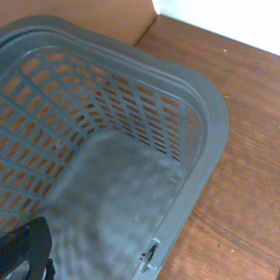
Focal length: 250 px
Query: In 3D, how far are the fingertips from the grey basket @ (215, 117)?
[A] 6 inches
[B] 11 inches
Result: A
